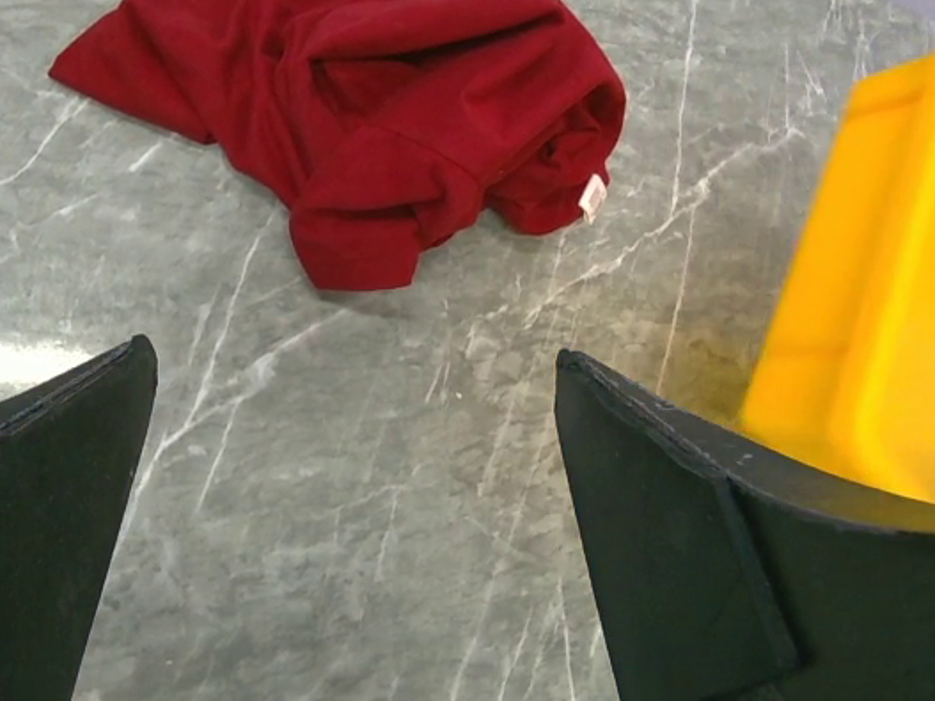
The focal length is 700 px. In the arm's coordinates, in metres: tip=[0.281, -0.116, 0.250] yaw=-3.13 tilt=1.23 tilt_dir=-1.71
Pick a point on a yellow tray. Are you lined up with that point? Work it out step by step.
Yellow tray: at (850, 389)
Going straight down, the gripper lands at: (185, 442)
Offset right in the image ≈ 0.229 m
Offset up in the image ≈ 0.017 m
Image right, in the arm's axes = (cos(yaw), sin(yaw)) = (cos(-3.13), sin(-3.13)) = (-1.000, -0.012)
Image up, in the arm's axes = (-sin(yaw), cos(yaw)) = (0.012, -1.000)
Move = offset right × image right + offset up × image up = 0.229 × (-1.000, -0.012) + 0.017 × (0.012, -1.000) = (-0.229, -0.020) m
Goal = tip + move = (0.281, -0.116) + (-0.229, -0.020) = (0.052, -0.136) m
Length of the move = √((-0.229)² + (-0.020)²) = 0.230 m
Lined up (within 0.02 m)? 0.230 ≥ 0.02, so no
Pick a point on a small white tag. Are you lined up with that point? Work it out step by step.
Small white tag: at (593, 194)
Going straight down, the gripper lands at: (185, 442)
Offset right in the image ≈ 0.232 m
Offset up in the image ≈ 0.164 m
Image right, in the arm's axes = (cos(yaw), sin(yaw)) = (cos(-3.13), sin(-3.13)) = (-1.000, -0.012)
Image up, in the arm's axes = (-sin(yaw), cos(yaw)) = (0.012, -1.000)
Move = offset right × image right + offset up × image up = 0.232 × (-1.000, -0.012) + 0.164 × (0.012, -1.000) = (-0.230, -0.167) m
Goal = tip + move = (0.281, -0.116) + (-0.230, -0.167) = (0.051, -0.283) m
Length of the move = √((-0.230)² + (-0.167)²) = 0.284 m
Lined up (within 0.02 m)? 0.284 ≥ 0.02, so no
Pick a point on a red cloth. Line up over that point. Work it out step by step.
Red cloth: at (392, 78)
Going straight down, the gripper lands at: (185, 442)
Offset right in the image ≈ 0.078 m
Offset up in the image ≈ 0.189 m
Image right, in the arm's axes = (cos(yaw), sin(yaw)) = (cos(-3.13), sin(-3.13)) = (-1.000, -0.012)
Image up, in the arm's axes = (-sin(yaw), cos(yaw)) = (0.012, -1.000)
Move = offset right × image right + offset up × image up = 0.078 × (-1.000, -0.012) + 0.189 × (0.012, -1.000) = (-0.076, -0.190) m
Goal = tip + move = (0.281, -0.116) + (-0.076, -0.190) = (0.205, -0.306) m
Length of the move = √((-0.076)² + (-0.190)²) = 0.205 m
Lined up before moving (within 0.02 m)? 0.205 ≥ 0.02, so no
